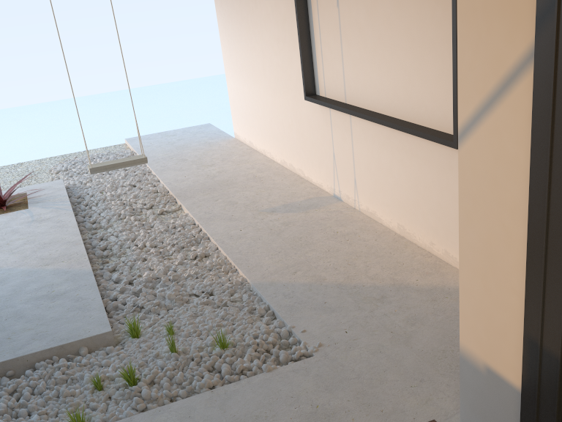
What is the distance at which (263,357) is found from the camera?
9.86ft

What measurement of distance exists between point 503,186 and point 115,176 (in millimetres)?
5233

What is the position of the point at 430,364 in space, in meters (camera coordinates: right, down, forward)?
(0.67, 0.68, 2.81)

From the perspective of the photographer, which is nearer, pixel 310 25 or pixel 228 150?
pixel 310 25

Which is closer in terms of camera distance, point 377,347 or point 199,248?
point 377,347

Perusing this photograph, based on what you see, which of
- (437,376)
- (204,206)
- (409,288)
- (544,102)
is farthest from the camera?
(204,206)

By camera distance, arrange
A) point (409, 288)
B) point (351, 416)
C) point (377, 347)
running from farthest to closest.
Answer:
point (409, 288)
point (377, 347)
point (351, 416)

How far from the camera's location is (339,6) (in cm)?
430

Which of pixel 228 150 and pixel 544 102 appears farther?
pixel 228 150

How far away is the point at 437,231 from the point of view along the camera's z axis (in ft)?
12.4

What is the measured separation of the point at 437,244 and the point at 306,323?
1035mm

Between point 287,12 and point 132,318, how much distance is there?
2.89 meters

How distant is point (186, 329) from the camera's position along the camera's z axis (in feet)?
11.2

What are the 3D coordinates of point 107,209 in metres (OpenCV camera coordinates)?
(-1.45, 0.00, 5.53)

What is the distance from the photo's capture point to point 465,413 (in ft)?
7.60

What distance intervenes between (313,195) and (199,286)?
1.60 m

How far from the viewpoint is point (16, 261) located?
4.43 m

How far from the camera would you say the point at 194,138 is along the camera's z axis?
7.64 m

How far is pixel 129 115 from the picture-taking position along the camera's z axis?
13579mm

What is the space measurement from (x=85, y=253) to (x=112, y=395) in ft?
5.50

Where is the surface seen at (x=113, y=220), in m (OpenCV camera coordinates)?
(-1.35, 0.08, 5.32)

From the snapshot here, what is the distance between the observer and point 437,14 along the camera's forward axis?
10.9 ft

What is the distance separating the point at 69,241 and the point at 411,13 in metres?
2.80
